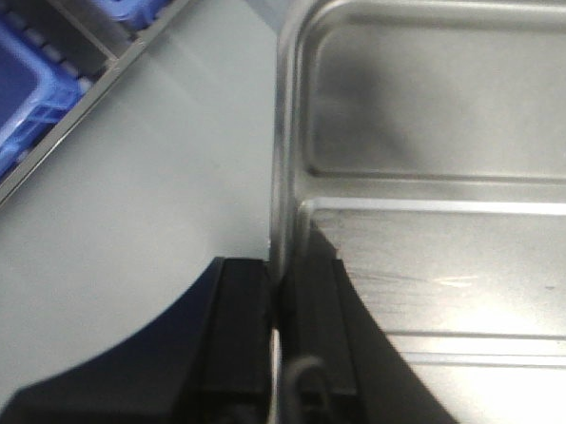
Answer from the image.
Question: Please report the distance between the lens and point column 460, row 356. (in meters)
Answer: About 0.144m.

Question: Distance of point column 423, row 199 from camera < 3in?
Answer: no

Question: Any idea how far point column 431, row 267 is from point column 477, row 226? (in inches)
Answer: Roughly 0.7in in a straight line.

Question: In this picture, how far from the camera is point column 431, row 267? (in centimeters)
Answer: Maybe 13.6cm.

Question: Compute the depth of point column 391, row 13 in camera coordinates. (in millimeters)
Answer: Around 106mm.

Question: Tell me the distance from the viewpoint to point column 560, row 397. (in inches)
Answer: It's roughly 5.8in from the lens.

